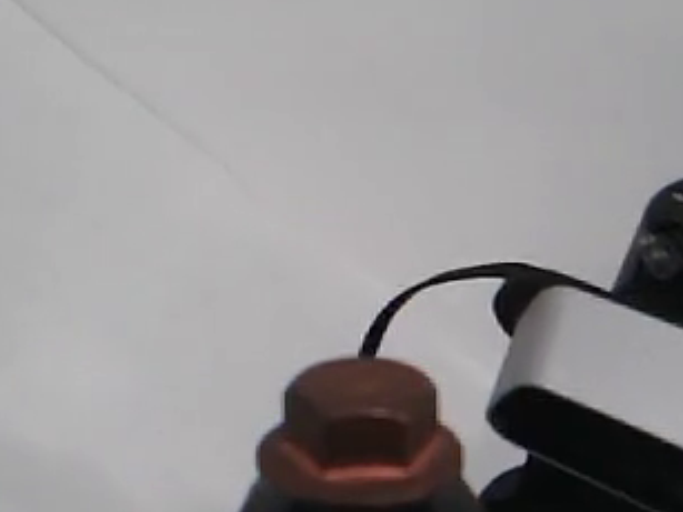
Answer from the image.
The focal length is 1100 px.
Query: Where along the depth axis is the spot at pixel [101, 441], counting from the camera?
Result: Approx. 492 millimetres
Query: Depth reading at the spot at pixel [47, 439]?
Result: Approx. 475 millimetres
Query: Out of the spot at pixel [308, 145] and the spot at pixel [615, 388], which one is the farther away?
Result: The spot at pixel [308, 145]
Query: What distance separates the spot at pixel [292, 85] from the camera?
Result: Approx. 735 millimetres
